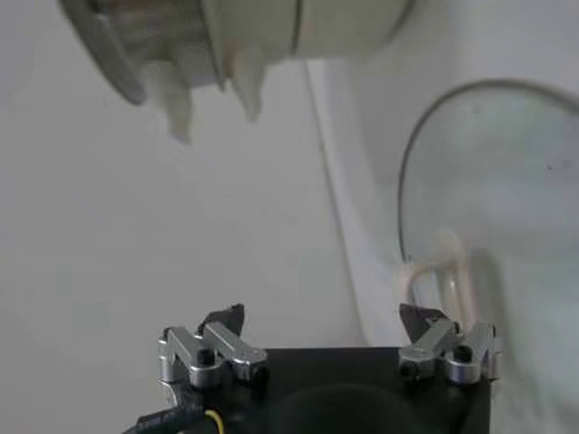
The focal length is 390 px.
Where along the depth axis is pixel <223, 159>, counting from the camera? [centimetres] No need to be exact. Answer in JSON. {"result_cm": 61}
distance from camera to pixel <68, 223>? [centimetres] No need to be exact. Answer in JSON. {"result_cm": 59}
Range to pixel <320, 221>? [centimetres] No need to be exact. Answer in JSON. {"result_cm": 64}
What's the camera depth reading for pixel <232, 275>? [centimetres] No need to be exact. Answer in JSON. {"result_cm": 63}
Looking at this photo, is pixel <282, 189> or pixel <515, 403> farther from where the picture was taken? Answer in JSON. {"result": "pixel <282, 189>"}
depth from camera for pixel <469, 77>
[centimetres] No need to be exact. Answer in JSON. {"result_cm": 24}
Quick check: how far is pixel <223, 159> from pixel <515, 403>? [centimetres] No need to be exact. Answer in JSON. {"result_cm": 49}
